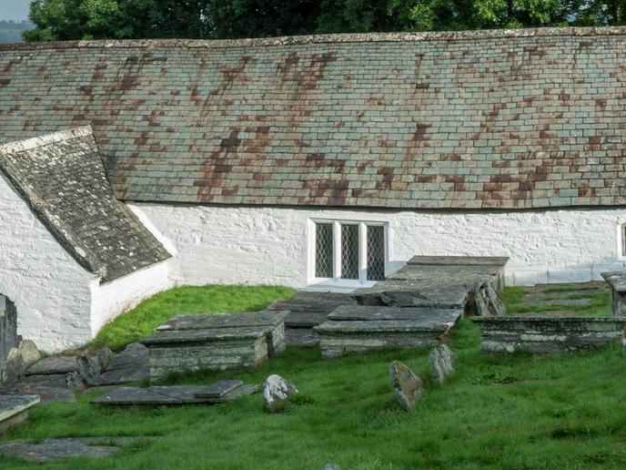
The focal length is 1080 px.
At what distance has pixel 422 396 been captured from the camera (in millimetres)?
14609

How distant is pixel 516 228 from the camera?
26.7m

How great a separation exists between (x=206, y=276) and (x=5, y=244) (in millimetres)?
5819

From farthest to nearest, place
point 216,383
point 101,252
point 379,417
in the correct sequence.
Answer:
point 101,252 > point 216,383 > point 379,417

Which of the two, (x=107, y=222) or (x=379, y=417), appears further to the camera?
(x=107, y=222)

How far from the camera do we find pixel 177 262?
2882cm

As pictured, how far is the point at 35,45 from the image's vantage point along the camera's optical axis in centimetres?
3424

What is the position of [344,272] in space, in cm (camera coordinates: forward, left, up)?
(2809, -78, -96)

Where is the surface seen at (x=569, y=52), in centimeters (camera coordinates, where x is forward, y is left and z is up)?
(3020, -709, 510)

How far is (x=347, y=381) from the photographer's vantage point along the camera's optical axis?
1680 cm

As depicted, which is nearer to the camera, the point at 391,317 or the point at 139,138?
the point at 391,317

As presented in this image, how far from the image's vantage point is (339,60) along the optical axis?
103ft

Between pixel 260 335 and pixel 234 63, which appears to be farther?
pixel 234 63

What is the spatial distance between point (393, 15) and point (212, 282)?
14.0 meters

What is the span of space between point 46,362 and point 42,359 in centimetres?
84

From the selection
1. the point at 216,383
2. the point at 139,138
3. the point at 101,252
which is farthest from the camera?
the point at 139,138

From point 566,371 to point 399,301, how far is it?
4.97 m

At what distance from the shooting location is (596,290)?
2388cm

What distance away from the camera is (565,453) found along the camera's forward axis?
11.4 meters

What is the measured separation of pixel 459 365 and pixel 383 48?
56.0 feet

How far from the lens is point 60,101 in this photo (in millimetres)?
32049

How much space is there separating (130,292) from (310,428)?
12936mm

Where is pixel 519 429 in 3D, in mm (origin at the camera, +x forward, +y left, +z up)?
(12633, -2349, -2207)
